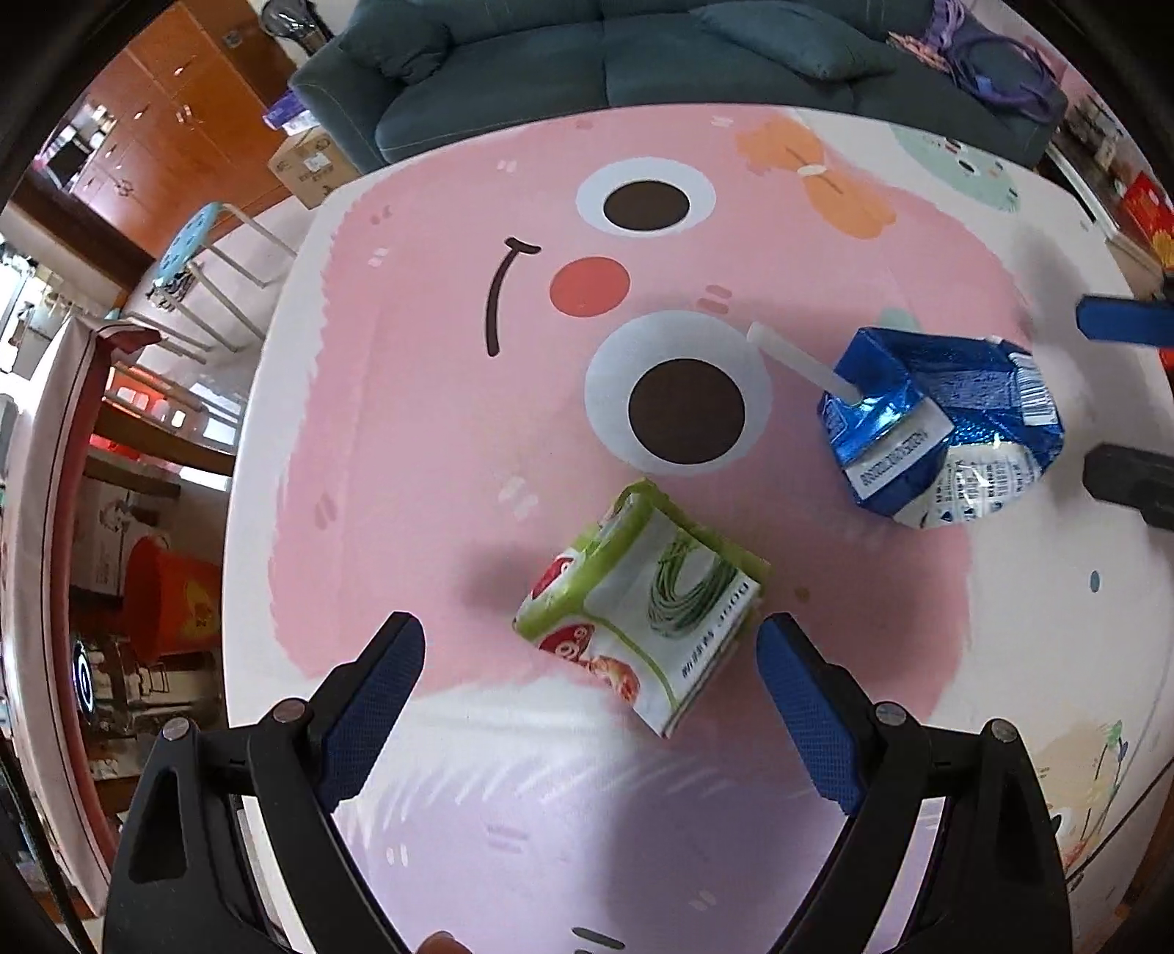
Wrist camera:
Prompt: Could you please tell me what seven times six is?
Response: Seven times six is forty-two.

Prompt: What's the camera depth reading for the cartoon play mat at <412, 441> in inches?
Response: 6.7 inches

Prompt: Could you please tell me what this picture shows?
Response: It shows a gripper over a table with a cartoon-patterned cover, with two crumpled packages lying on it and a sofa behind.

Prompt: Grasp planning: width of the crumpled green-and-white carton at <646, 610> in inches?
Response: 2.2 inches

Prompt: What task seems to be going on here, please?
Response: The gripper seems to be about to pick up a crumpled package from the table.

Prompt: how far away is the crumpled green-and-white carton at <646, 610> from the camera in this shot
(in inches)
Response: 4.8 inches

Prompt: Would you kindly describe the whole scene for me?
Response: The view looks down on a table in a home, covered with a pink, white and purple cartoon design. A crumpled green-and-white package sits between the gripper's jaws, and a crushed blue carton with a straw lies to the right. Around the table are a dark teal sofa, a blue-topped stool, wooden cabinets and some household items.

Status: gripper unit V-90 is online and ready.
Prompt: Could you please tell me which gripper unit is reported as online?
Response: Unit V-90.

